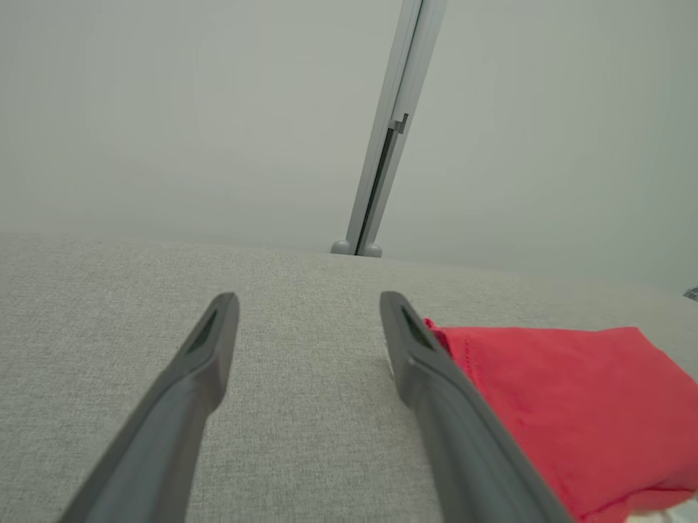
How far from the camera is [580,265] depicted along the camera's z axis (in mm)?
917

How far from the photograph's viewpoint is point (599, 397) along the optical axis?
0.205m

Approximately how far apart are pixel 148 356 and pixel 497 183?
0.733 meters

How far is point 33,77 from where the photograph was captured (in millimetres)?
501

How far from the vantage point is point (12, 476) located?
5.39 inches

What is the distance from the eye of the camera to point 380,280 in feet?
1.240

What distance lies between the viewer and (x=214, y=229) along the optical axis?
68.5 centimetres

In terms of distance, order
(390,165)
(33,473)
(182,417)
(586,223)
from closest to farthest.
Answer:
(182,417)
(33,473)
(390,165)
(586,223)

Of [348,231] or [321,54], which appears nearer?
[321,54]

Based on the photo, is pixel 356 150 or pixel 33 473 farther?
pixel 356 150

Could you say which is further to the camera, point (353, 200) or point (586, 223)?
point (586, 223)

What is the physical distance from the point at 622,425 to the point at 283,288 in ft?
0.818

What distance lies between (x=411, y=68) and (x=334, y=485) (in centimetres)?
64.2

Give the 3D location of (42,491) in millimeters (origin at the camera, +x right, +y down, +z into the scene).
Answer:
(-134, 101, 135)

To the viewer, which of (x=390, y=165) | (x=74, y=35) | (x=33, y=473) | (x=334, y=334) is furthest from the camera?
(x=390, y=165)

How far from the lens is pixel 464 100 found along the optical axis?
0.667 m

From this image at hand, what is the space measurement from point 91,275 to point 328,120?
47.6 centimetres

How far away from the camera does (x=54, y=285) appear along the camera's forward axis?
25.6 cm

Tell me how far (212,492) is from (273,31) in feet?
2.017

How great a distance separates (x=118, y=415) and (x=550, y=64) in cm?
81.2

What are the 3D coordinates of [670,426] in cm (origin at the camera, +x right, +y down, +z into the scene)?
(17.5, 9.0, 19.6)

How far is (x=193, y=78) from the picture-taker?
0.557 m

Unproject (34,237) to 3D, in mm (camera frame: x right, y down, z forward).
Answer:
(-321, -26, 331)
